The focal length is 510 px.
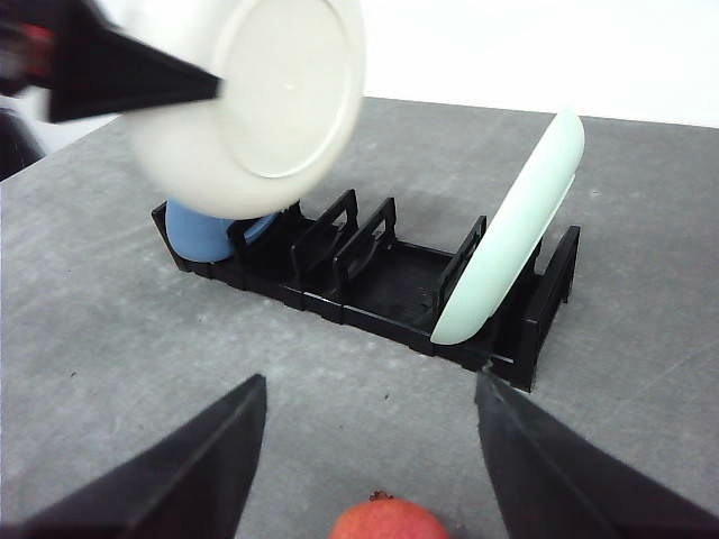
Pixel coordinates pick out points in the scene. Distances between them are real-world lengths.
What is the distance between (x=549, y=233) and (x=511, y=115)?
273 mm

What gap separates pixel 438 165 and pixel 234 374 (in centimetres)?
37.4

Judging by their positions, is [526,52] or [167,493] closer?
[167,493]

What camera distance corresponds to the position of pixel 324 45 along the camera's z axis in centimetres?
32.3

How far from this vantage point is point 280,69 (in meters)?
0.309

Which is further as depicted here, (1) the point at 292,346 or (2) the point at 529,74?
(2) the point at 529,74

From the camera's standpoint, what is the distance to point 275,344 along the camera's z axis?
0.466 meters

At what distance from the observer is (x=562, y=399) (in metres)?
0.384

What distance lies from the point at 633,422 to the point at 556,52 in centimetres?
50.0

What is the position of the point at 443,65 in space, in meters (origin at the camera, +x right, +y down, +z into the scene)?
(0.109, -0.301, 0.756)

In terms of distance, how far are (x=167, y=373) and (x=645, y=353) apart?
404 mm

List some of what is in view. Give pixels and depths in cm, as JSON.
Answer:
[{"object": "pomegranate", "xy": [388, 520], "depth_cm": 27.2}]

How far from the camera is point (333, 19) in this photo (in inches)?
12.59

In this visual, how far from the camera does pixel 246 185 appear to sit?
33.0 cm

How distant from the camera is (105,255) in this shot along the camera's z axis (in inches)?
24.08

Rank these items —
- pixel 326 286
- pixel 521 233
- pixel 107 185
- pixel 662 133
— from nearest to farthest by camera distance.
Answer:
pixel 521 233 < pixel 326 286 < pixel 662 133 < pixel 107 185

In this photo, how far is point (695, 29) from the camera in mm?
576

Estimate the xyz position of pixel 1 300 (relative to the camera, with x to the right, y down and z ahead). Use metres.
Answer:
(-0.414, 0.036, 0.574)
